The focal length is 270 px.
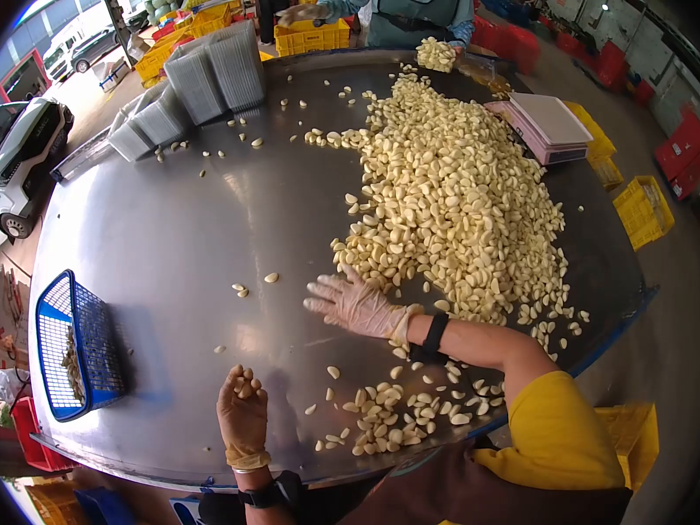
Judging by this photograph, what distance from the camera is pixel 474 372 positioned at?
1.530 ft

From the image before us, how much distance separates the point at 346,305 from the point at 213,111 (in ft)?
2.385

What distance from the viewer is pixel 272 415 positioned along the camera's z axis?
0.516 metres

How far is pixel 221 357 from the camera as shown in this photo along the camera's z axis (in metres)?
1.025

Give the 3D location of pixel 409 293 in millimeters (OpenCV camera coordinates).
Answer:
(121, 62, 537)

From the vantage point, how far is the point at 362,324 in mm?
462

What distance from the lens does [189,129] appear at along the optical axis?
70.3 cm

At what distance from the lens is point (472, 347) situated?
0.358 metres

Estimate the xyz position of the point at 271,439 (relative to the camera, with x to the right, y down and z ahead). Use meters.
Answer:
(-0.185, 0.410, 0.508)

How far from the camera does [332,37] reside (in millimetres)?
1566

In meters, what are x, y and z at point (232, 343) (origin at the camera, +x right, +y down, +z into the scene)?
(-0.548, 0.376, 1.131)

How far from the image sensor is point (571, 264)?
2.377ft

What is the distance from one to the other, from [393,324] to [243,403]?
0.913 feet

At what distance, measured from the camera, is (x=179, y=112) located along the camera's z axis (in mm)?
630

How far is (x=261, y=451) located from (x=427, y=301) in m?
0.415
